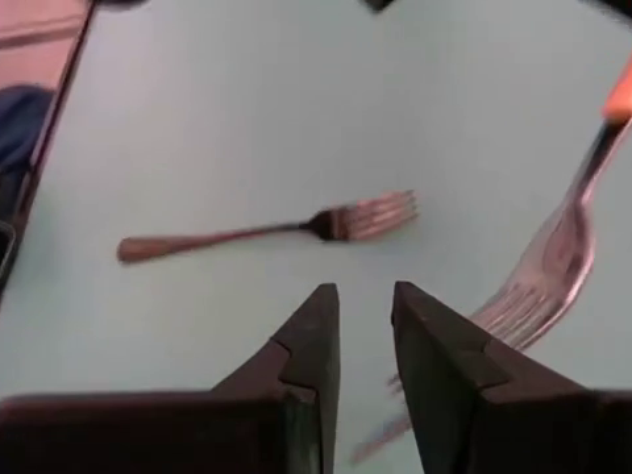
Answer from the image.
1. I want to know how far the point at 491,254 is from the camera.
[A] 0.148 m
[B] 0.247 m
B
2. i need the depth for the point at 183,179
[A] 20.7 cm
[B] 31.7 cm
B
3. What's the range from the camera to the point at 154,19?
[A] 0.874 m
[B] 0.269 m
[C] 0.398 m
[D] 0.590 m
C
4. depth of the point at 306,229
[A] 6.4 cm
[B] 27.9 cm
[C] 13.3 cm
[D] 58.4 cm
B
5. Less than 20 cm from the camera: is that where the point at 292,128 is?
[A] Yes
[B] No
B
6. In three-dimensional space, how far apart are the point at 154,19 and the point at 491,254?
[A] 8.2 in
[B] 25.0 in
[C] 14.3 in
C
